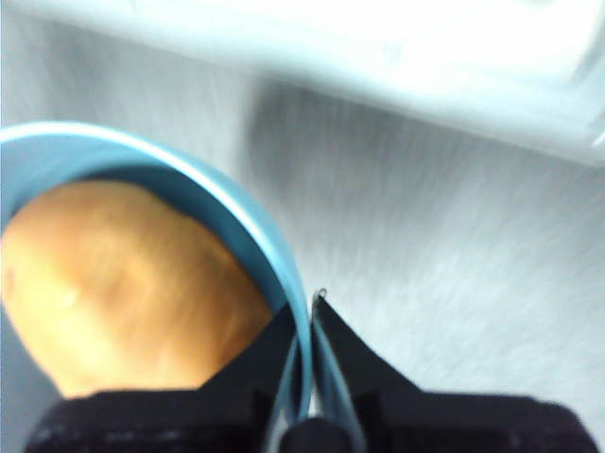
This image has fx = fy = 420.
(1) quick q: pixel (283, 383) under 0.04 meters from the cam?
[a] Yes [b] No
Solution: [b]
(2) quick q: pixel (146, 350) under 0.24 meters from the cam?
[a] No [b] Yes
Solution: [b]
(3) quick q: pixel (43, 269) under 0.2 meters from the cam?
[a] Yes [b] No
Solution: [a]
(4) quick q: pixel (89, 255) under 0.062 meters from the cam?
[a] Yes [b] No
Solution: [b]
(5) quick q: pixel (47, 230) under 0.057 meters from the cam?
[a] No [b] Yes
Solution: [a]
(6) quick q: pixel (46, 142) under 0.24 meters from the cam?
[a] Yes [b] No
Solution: [a]
